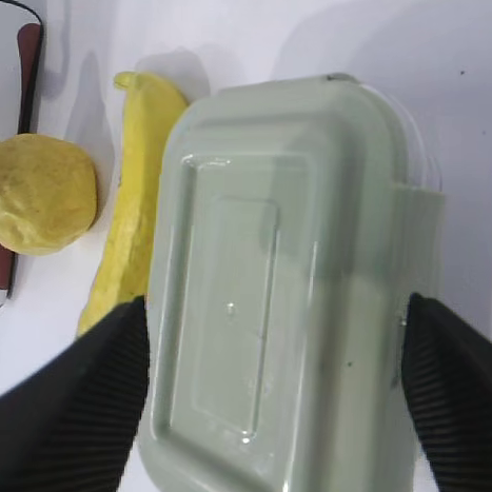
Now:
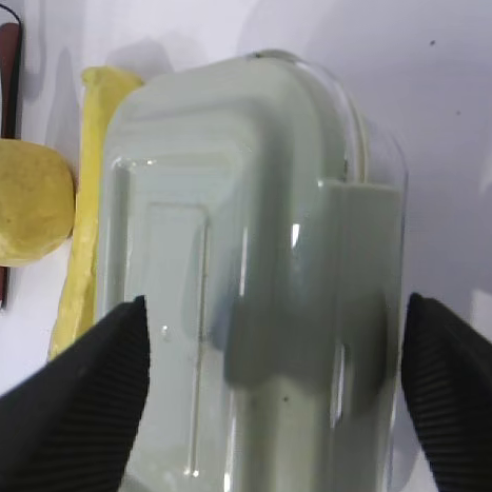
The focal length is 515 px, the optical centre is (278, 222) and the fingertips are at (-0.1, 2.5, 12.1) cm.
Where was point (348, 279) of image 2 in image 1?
[407, 266]
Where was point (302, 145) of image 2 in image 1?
[374, 155]
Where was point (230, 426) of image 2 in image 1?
[297, 386]
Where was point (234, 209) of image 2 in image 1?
[307, 204]
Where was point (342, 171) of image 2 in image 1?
[407, 177]
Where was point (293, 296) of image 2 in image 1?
[361, 279]
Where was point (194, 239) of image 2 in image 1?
[264, 229]
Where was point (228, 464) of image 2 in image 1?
[294, 417]
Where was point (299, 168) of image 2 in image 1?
[371, 173]
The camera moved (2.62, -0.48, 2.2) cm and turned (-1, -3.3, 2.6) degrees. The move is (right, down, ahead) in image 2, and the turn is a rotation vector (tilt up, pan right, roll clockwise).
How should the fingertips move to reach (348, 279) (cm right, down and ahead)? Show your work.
Match in image 1: (407, 266)
Lens distortion: small
Corrected for the turn = (407, 266) rotated by (1, 3.3, -2.6) degrees = (441, 251)
Disparity in x = 441 - 348 = 93 px
Pixels from centre = 441 - 278 = 163 px
Depth = (focal length · move right - pixels from centre · move ahead) / disparity = (515 · 2.62 - 163 · 2.2) / 93 = (1349.3 - 358.6) / 93 = 990.7 / 93 = 10.7 cm
Right of the camera = (x - centre x) · depth / focal length = (348 - 278) · 10.7 / 515 = 1.5 cm
Down from the camera = (y - centre y) · depth / focal length = (279 - 222) · 10.7 / 515 = 1.2 cm
Offset = (right, down, depth) - fingertips = (1.5, 1.2, 10.7) - (-0.1, 2.5, 12.1) = (1.6, -1.3, -1.4) cm
Would the fingertips close on that exact spot? no
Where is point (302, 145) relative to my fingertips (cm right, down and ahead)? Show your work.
Match in image 1: (374, 155)
Lens distortion: small
Corrected for the turn = (374, 155) rotated by (1, 3.3, -2.6) degrees = (402, 140)
Disparity in x = 402 - 302 = 100 px
Pixels from centre = 402 - 278 = 124 px
Depth = (focal length · move right - pixels from centre · move ahead) / disparity = (515 · 2.62 - 124 · 2.2) / 100 = (1349.3 - 272.8) / 100 = 1076.5 / 100 = 10.8 cm
Right of the camera = (x - centre x) · depth / focal length = (302 - 278) · 10.8 / 515 = 0.5 cm
Down from the camera = (y - centre y) · depth / focal length = (145 - 222) · 10.8 / 515 = -1.6 cm
Offset = (right, down, depth) - fingertips = (0.5, -1.6, 10.8) - (-0.1, 2.5, 12.1) = (0.6, -4.1, -1.3) cm
Would the fingertips close on that exact spot? no
